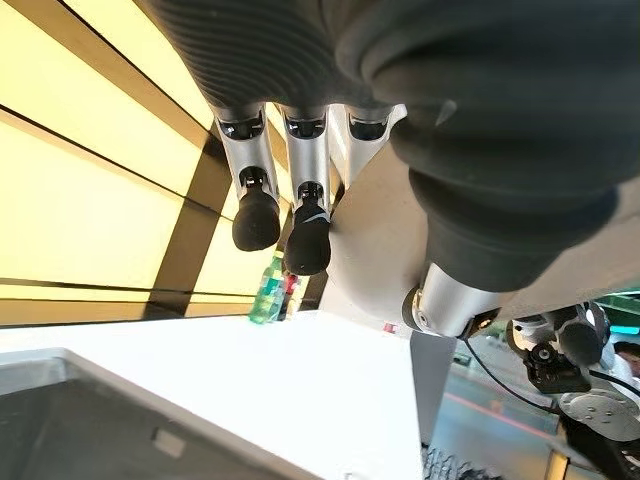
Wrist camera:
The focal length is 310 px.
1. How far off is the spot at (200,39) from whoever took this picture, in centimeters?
7.8 cm
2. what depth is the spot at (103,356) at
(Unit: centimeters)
46.9 cm
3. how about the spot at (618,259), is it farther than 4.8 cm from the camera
Yes
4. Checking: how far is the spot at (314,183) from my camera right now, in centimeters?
15.5 cm
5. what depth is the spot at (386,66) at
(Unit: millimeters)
60 mm
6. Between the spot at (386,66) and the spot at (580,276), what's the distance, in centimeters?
11.1 cm
